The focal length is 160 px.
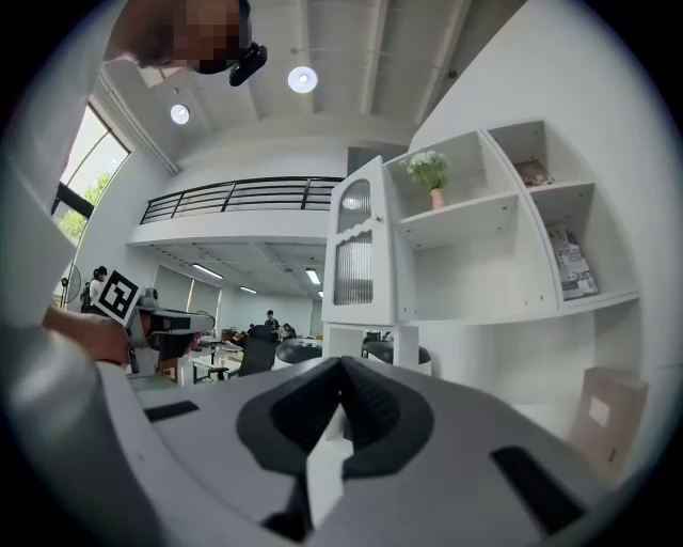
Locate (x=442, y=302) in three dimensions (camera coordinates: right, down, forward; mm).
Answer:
(385, 104, 555)

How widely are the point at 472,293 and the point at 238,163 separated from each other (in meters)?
4.370

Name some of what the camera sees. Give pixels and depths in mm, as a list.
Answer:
- door (355, 247): 566 mm

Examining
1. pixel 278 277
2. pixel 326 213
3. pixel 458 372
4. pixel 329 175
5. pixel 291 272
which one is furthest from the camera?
pixel 278 277

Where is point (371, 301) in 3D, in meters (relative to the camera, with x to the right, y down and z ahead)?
(0.088, 0.077, 0.468)

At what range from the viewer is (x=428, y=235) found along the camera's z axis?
1.748 ft

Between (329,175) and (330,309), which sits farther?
(329,175)

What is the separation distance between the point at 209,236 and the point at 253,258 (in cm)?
115.7

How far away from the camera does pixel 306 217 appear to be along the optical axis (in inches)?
86.97

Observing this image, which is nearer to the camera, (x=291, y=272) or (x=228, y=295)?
(x=291, y=272)

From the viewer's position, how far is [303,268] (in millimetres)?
3594

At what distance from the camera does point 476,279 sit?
19.22 inches

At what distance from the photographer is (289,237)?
86.15 inches

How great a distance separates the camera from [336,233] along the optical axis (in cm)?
65.3

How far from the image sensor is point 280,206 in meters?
2.495

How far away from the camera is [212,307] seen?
5008 mm

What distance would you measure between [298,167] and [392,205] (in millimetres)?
3157

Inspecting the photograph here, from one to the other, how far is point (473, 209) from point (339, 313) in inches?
20.80
